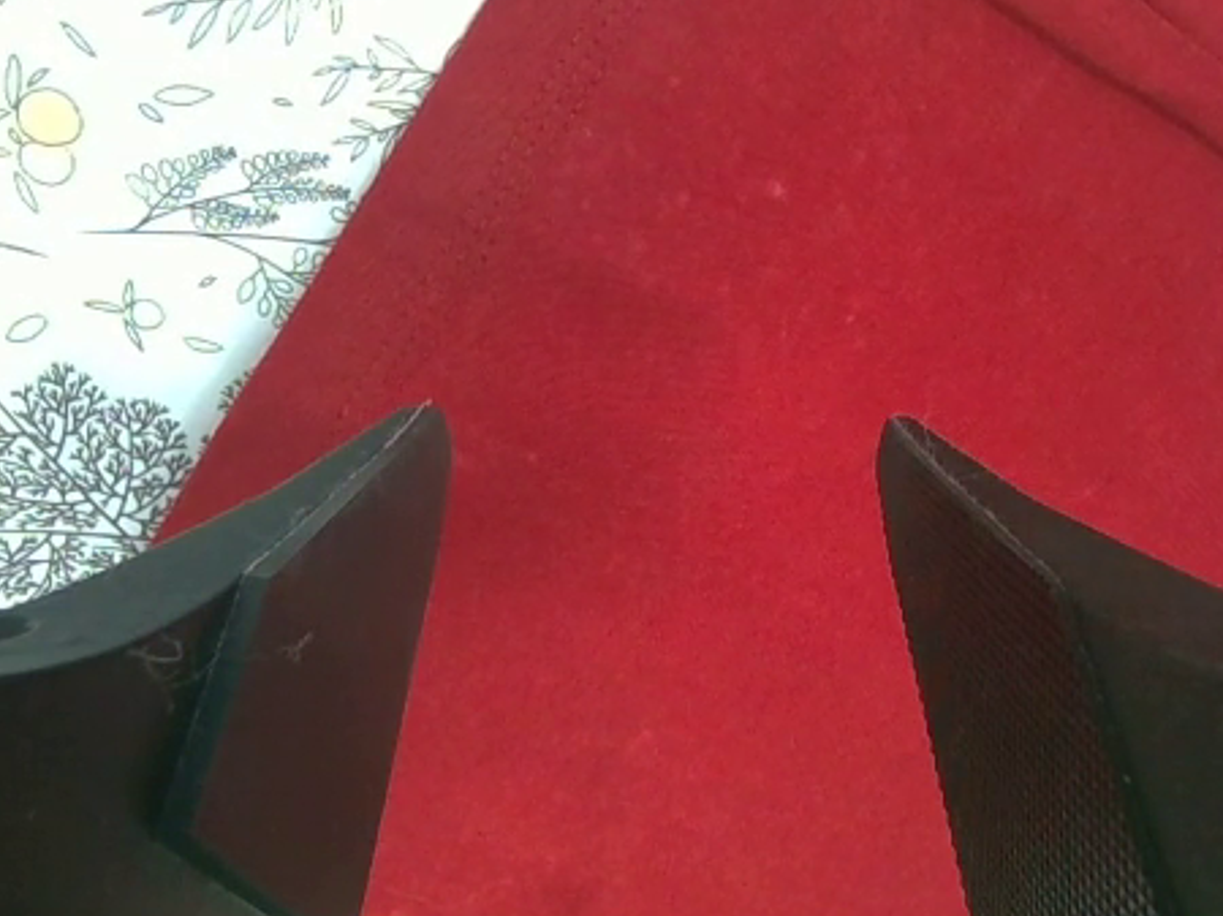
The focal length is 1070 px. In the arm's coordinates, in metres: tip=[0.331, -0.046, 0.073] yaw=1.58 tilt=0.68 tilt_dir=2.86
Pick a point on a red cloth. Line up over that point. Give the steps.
Red cloth: at (857, 129)
Where the gripper would land: (588, 333)
Error right in the picture ~ 0.052 m
Error up in the picture ~ 0.038 m
Picture right, in the arm's axes = (cos(yaw), sin(yaw)) = (cos(1.58), sin(1.58)) = (-0.009, 1.000)
Picture up, in the arm's axes = (-sin(yaw), cos(yaw)) = (-1.000, -0.009)
Move = error right * picture right + error up * picture up = 0.052 * (-0.009, 1.000) + 0.038 * (-1.000, -0.009) = (-0.038, 0.052) m
Goal = tip + move = (0.331, -0.046) + (-0.038, 0.052) = (0.293, 0.006) m
Length of the move = sqrt((-0.038)**2 + 0.052**2) = 0.064 m
Already lined up (within 0.02 m)? 0.064 >= 0.02, so no
